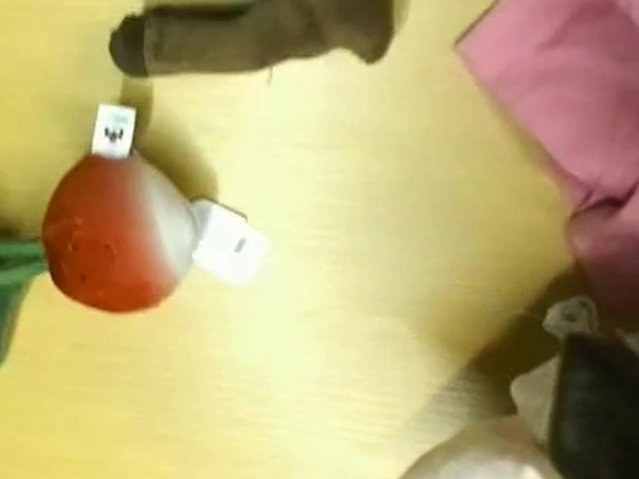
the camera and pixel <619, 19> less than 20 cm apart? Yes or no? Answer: No
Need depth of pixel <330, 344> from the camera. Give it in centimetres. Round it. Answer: 58 cm
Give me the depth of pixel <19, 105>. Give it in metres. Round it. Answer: 0.56 m
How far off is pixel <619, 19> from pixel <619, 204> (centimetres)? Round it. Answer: 9 cm
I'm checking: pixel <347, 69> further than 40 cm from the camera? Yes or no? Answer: Yes
